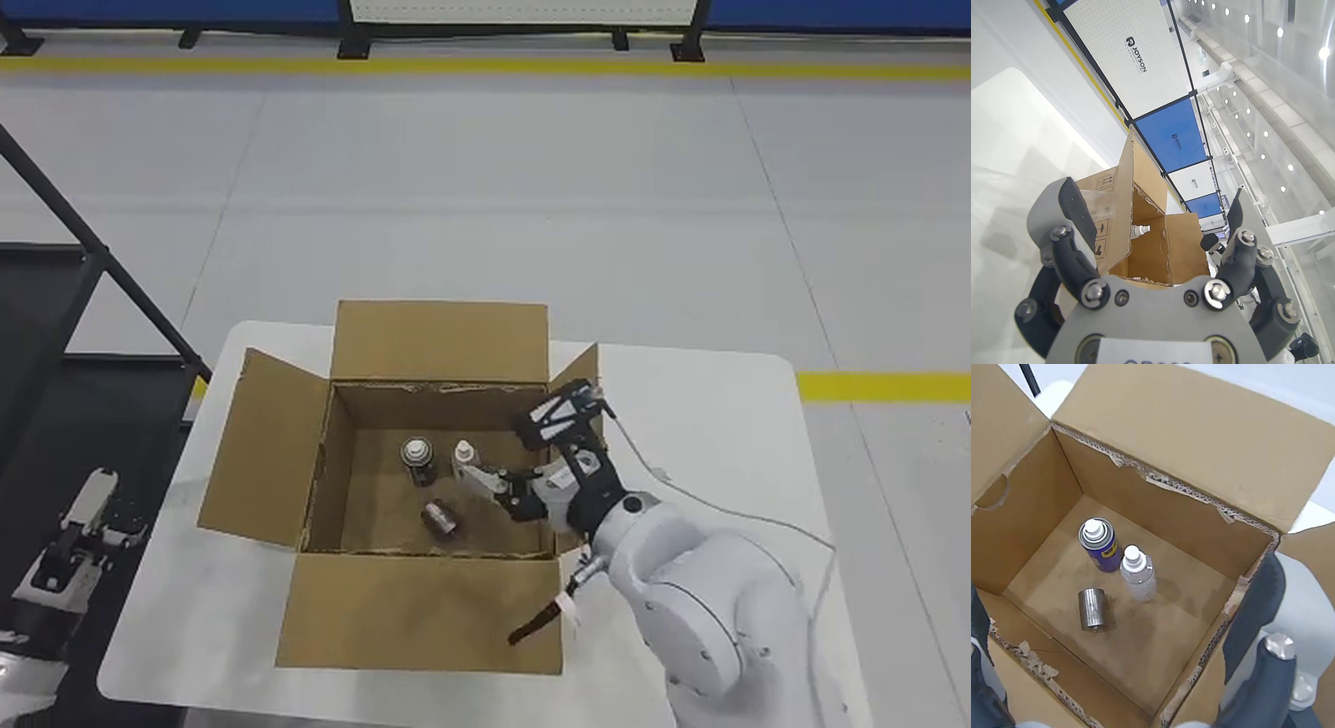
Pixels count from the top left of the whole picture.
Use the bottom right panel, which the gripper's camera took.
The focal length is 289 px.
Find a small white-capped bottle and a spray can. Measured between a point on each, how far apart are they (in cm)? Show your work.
Small white-capped bottle: pixel (1137, 578), depth ≈ 31.6 cm
Spray can: pixel (1101, 548), depth ≈ 35.5 cm
Offset across the image ≈ 5.3 cm
Depth offset = 35.5 - 31.6 = 3.9 cm
Total distance = sqrt(offset across the image^2 + depth offset^2) = sqrt(5.3^2 + 3.9^2) = 6.6 cm
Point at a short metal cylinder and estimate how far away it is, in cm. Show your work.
Location: (1094, 610)
Edge pixels: (1091, 588), (1095, 631)
Apparent span = sqrt((1095 - 1091)^2 + (631 - 588)^2) = 43 px
Physical span ≈ 5.6 cm
Distance from the camera = focal length * physical span / apparent span = 289 * 5.6 / 43 = 37.6 cm
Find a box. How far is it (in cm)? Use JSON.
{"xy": [1027, 510], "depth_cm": 40.2}
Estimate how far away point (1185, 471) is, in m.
0.294
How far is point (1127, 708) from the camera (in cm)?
32.2
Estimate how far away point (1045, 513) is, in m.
0.437
